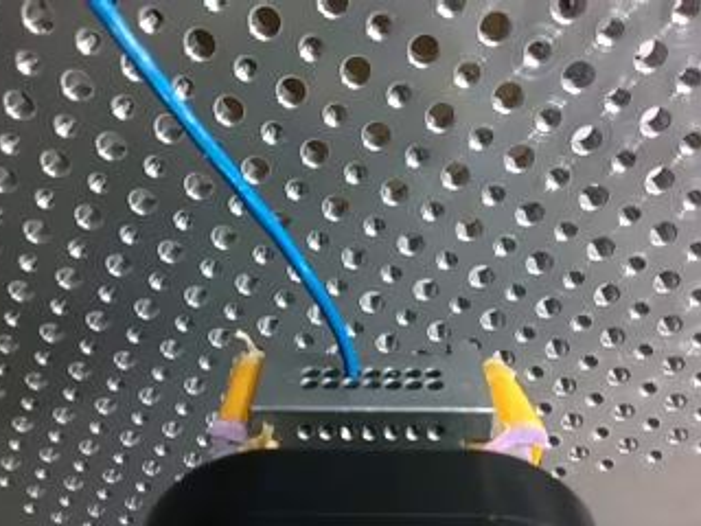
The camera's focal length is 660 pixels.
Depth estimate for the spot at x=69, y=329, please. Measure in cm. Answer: It's roughly 24.8 centimeters from the lens.
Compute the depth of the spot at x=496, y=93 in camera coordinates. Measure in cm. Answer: It's 19.6 centimeters away.
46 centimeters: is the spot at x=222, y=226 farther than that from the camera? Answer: no
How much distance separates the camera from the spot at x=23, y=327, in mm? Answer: Roughly 249 millimeters from the viewpoint.
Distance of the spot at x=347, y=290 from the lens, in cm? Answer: I'd estimate 23.4 centimeters.
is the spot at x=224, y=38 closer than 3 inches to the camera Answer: no
